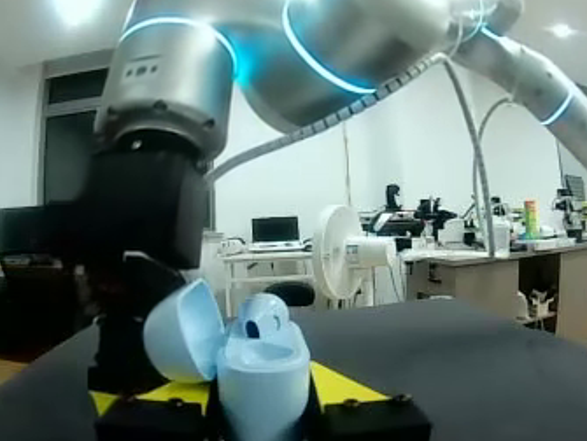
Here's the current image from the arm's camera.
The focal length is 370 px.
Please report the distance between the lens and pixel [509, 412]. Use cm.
The camera is 23.4 centimetres from pixel [509, 412].
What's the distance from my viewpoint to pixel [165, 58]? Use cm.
21.6 centimetres from the camera.
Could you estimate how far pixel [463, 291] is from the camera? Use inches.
Depth: 56.0 inches.
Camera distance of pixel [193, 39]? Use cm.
22.6 centimetres from the camera.
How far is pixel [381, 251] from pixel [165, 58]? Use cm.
roughly 103.9 centimetres
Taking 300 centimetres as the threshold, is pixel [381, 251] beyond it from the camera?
no
